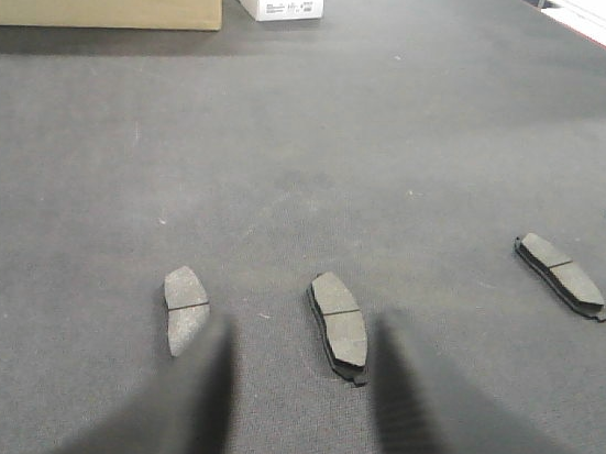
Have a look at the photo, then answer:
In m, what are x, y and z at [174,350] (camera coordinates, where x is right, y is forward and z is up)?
(-0.096, 0.408, -0.092)

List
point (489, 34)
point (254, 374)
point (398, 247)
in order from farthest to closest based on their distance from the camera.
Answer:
point (489, 34), point (398, 247), point (254, 374)

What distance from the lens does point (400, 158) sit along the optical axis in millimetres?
676

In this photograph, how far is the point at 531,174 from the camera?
67.3cm

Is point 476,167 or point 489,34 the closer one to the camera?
point 476,167

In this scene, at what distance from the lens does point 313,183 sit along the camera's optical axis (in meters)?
0.617

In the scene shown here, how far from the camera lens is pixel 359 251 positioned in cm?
53.1

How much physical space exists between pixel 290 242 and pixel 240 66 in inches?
17.27

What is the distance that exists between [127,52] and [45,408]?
2.118 feet

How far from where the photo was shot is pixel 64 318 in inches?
17.28

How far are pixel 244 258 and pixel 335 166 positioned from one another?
19.8cm

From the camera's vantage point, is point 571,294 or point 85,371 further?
point 571,294

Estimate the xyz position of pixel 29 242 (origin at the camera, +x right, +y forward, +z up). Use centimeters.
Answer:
(-25.2, 50.3, -1.4)

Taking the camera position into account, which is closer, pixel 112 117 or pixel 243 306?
pixel 243 306

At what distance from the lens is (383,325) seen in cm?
45.8

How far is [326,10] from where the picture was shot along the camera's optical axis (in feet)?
3.703

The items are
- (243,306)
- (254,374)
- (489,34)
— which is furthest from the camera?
(489,34)

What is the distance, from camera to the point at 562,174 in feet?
2.229

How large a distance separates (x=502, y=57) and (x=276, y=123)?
51.4 cm

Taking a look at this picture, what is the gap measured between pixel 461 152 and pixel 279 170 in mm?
245

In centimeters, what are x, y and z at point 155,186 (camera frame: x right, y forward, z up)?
(-16.1, 59.0, 4.4)

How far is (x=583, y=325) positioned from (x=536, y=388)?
3.71 inches

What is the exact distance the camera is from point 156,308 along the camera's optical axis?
454 mm
